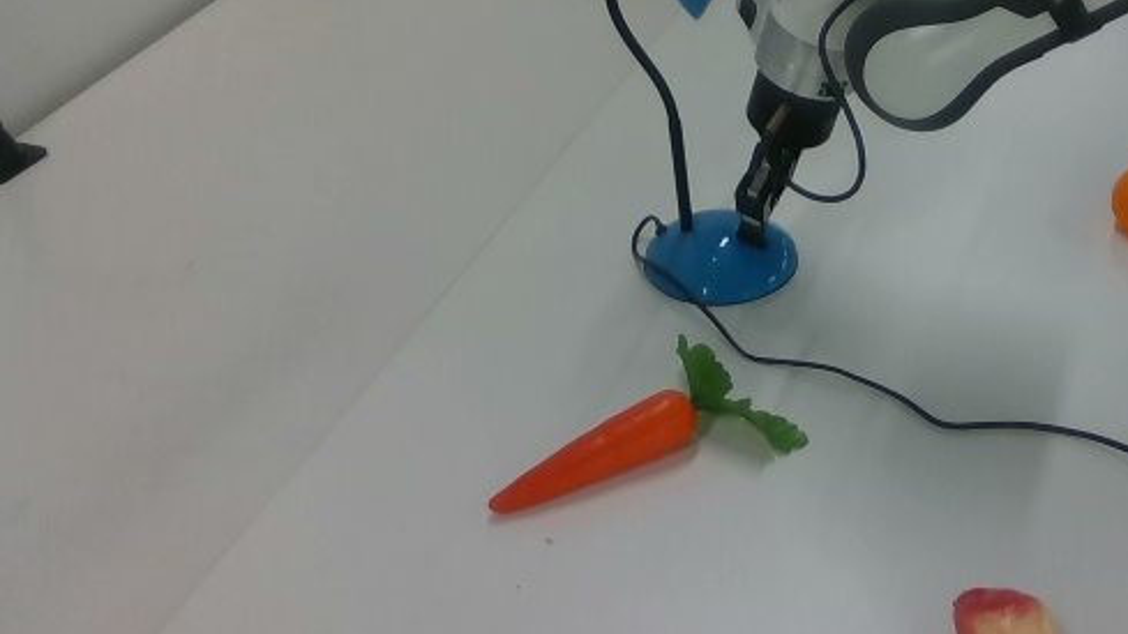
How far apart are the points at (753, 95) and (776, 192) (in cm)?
9.3
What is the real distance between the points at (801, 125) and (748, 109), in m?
0.051
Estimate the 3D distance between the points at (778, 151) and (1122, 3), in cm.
32.4
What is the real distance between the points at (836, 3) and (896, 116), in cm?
11.5
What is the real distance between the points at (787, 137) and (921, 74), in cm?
19.9
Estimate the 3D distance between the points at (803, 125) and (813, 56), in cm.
6.9
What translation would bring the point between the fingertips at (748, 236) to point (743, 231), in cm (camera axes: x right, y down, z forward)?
-0.4, -0.3, -2.1
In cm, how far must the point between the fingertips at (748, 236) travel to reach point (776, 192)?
7.3
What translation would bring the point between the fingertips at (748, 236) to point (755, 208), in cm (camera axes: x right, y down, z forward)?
0.5, -1.8, -9.0
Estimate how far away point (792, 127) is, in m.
1.120
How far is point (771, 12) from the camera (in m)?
1.079
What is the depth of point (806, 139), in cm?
112.9
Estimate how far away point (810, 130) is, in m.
1.124
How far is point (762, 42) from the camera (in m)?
1.098
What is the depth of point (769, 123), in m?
1.125
